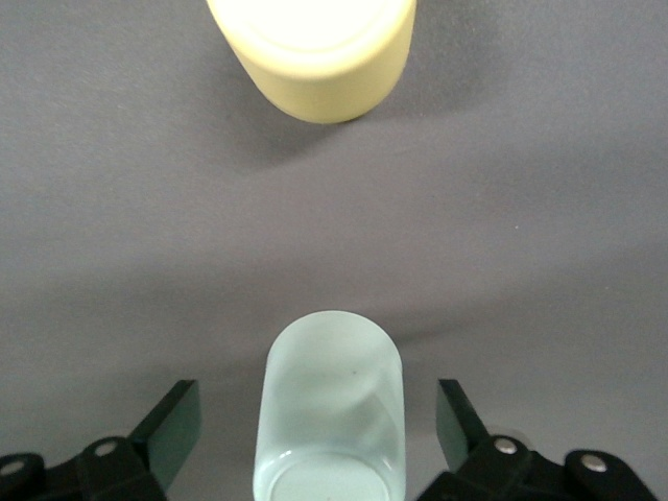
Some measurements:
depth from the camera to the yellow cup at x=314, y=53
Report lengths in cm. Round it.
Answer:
11 centimeters
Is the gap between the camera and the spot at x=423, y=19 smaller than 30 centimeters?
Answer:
yep
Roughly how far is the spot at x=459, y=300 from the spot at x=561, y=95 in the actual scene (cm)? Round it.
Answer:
11 centimeters
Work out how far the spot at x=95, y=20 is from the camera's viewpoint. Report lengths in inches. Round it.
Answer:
7 inches
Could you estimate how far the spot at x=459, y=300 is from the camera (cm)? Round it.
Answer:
21 centimeters
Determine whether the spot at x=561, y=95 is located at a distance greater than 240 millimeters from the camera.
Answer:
nope
